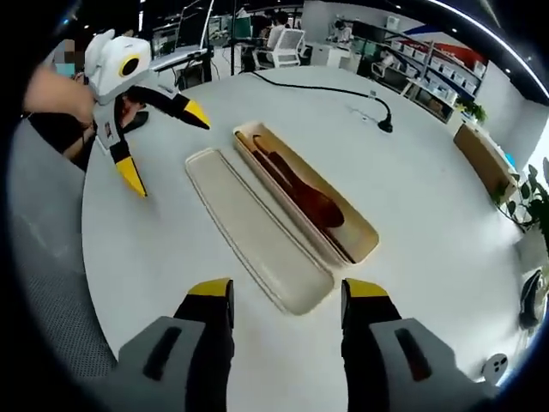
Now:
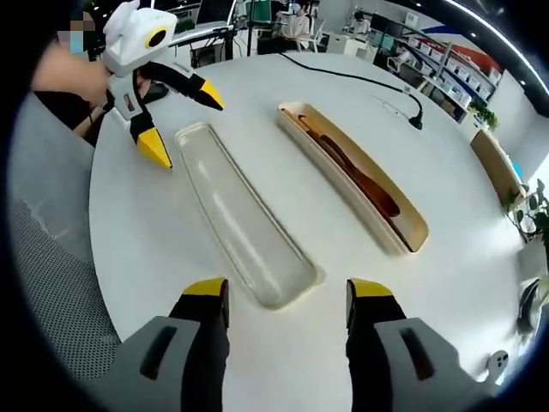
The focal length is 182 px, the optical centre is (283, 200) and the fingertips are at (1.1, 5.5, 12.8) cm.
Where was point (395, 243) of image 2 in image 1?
[334, 256]
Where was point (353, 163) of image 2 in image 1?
[299, 177]
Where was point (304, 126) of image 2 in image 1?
[255, 147]
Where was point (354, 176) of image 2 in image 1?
[296, 190]
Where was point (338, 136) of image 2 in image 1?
[286, 152]
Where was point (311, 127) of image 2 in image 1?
[262, 146]
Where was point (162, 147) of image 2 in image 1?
[136, 176]
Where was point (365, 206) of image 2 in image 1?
[303, 220]
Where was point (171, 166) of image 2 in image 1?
[146, 194]
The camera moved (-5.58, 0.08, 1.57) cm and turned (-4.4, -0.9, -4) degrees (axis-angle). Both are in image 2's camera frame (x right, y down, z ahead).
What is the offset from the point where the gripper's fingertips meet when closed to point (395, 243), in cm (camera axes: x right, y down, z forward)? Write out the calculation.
Match in image 1: (334, 256)
Lens distortion: too large to triangulate
Depth by eye ≈ 13.6 cm
Right of the camera ≈ 9.9 cm
Down from the camera ≈ 3.8 cm
From the fingertips = (right, down, depth) − fingertips = (9.9, 3.8, 13.6) − (1.1, 5.5, 12.8) = (8.8, -1.7, 0.8) cm
Would closing now pinch that exact spot? no
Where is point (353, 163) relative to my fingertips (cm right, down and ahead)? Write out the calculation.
Match in image 1: (299, 177)
Lens distortion: too large to triangulate
Depth by eye ≈ 19.9 cm
Right of the camera ≈ 8.2 cm
Down from the camera ≈ -4.3 cm
From the fingertips = (right, down, depth) − fingertips = (8.2, -4.3, 19.9) − (1.1, 5.5, 12.8) = (7.1, -9.8, 7.1) cm
Would closing now pinch that exact spot? no
